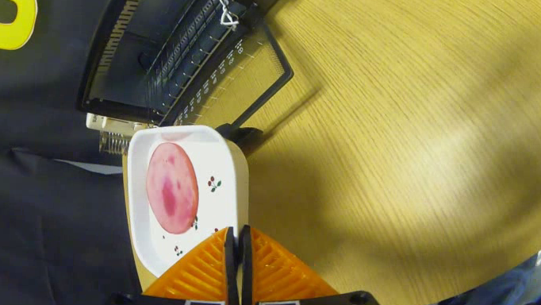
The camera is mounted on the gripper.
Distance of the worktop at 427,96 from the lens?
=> 0.158m
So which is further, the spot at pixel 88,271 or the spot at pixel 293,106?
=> The spot at pixel 88,271
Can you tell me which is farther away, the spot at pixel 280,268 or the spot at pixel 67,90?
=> The spot at pixel 67,90
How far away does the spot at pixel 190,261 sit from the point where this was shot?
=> 0.106m
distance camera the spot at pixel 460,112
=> 0.140m
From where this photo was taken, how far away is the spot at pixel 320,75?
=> 0.226m
